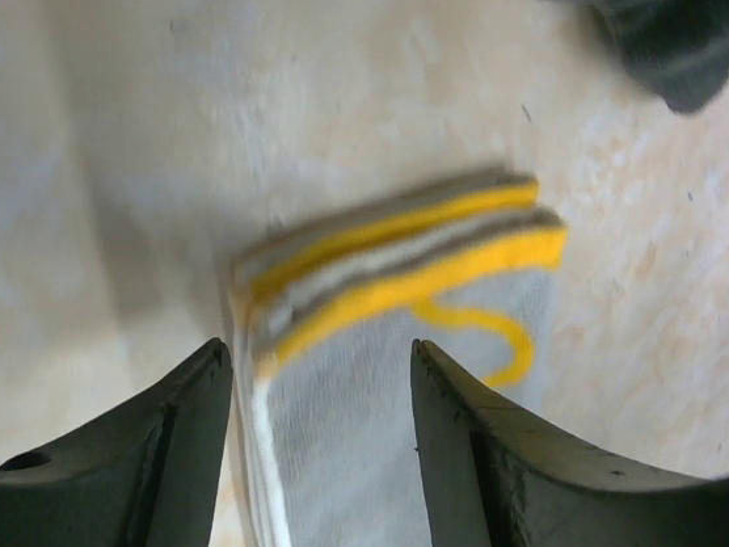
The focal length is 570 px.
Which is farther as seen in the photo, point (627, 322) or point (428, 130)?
point (627, 322)

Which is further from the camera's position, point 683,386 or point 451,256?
point 683,386

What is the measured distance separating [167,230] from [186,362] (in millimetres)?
44

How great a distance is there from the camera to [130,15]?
127 millimetres

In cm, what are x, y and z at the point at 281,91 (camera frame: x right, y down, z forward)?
(-2.3, -5.0, 15.4)

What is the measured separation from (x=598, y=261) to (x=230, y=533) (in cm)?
19.5

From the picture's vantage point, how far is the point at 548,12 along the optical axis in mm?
197

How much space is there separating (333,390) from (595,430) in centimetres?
19.6

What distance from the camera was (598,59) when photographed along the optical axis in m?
0.219

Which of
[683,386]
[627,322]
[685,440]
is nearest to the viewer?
[627,322]

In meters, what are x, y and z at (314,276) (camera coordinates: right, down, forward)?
(-0.016, 0.001, 0.173)

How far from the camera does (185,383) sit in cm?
10.7

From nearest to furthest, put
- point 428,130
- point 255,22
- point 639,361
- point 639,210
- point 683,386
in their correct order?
point 255,22
point 428,130
point 639,210
point 639,361
point 683,386

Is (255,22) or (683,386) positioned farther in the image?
(683,386)

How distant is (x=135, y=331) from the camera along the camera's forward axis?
0.154 m

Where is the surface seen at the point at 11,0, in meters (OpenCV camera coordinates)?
(-0.075, -0.058, 0.114)

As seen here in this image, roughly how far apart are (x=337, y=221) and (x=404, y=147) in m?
0.032

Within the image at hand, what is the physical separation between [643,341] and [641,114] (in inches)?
5.11

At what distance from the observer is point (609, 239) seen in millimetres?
265

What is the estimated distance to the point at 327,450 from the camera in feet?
0.669

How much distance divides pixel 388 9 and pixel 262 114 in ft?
0.158

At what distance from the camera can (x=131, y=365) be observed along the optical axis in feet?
0.515

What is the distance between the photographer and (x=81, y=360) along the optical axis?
0.148 metres
